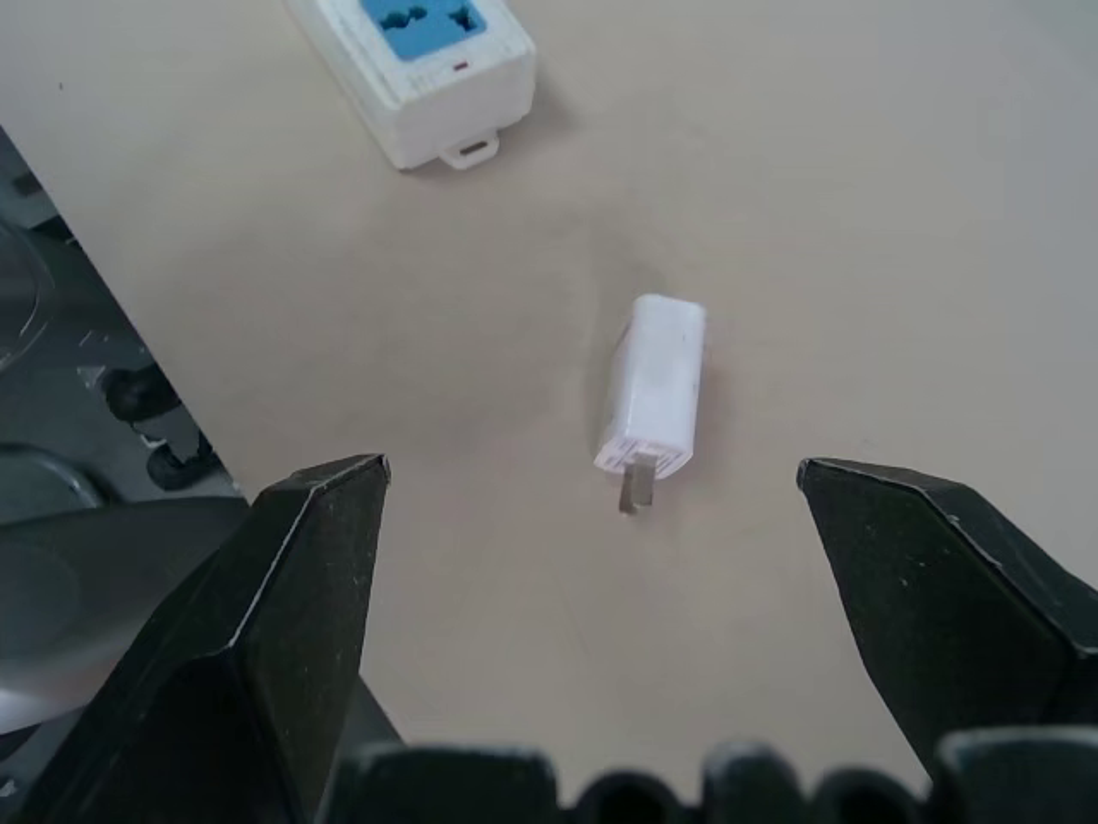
- Looking at the picture, what's the actual width of the charger in cm? Format: JSON
- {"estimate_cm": 2.4}
- Distance of the charger from the lens in cm? Format: JSON
- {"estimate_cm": 18.9}
- Tell me how long the charger is, end to end. Give it in cm. Format: JSON
- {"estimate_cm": 6.3}
